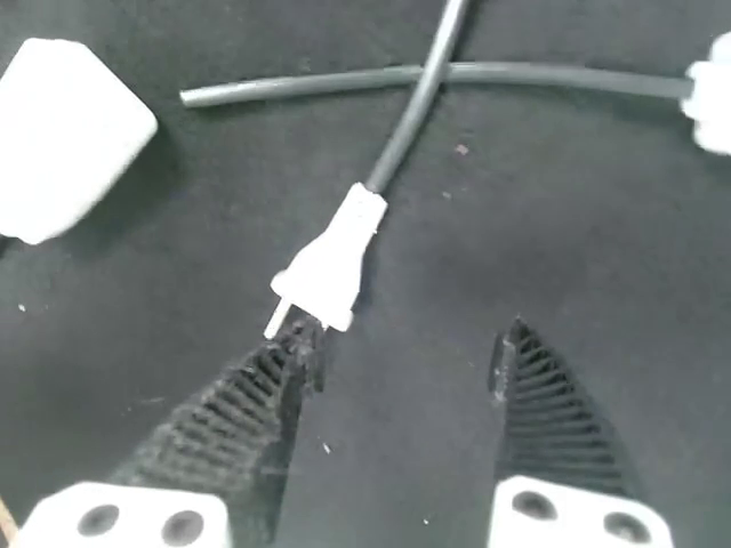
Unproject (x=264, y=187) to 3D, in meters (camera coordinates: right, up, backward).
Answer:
(-0.027, 0.023, -0.149)

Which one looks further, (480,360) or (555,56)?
(480,360)

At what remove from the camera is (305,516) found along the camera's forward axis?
181mm

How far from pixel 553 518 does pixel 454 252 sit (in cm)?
8.7

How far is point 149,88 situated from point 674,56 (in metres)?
0.14

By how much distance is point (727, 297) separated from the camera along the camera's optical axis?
15.0cm

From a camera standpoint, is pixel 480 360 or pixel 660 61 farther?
pixel 480 360

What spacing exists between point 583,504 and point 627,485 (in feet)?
0.04

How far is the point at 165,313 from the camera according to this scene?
16.3 cm

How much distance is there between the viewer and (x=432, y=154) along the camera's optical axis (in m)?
0.14

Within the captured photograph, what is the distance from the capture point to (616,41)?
13.3cm

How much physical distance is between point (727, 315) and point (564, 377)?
0.266ft

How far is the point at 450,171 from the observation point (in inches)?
5.70

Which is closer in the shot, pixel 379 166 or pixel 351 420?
pixel 379 166

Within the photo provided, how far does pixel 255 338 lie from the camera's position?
0.535 feet

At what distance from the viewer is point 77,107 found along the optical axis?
0.13 metres

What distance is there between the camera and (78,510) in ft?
0.24

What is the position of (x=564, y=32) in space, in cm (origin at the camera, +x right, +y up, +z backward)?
(5.2, 6.0, -13.3)

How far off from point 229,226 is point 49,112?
5.2 cm

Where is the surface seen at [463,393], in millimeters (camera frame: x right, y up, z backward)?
(33, -40, -164)

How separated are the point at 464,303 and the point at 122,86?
0.11m
